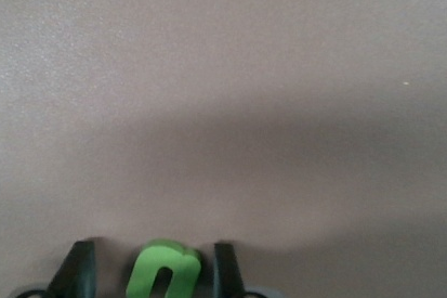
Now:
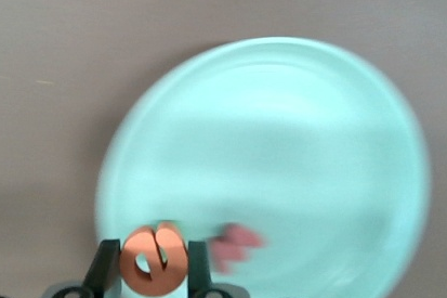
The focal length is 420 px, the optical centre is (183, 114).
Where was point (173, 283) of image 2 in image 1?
moved
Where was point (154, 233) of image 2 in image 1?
moved
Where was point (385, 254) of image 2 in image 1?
out of view
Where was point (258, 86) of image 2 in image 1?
out of view
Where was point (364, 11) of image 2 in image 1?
out of view
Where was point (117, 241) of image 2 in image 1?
on the gripper
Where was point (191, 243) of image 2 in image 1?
on the gripper
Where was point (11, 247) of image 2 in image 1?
out of view
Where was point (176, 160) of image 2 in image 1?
out of view
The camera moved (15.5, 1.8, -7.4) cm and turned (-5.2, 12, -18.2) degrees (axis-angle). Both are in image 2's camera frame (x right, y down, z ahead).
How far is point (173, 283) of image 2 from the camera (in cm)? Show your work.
In image 1: it moved, so can't triangulate
Depth by eye ≈ 15.3 cm
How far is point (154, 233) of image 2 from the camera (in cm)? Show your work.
In image 1: it moved, so can't triangulate
Depth by eye ≈ 15.7 cm
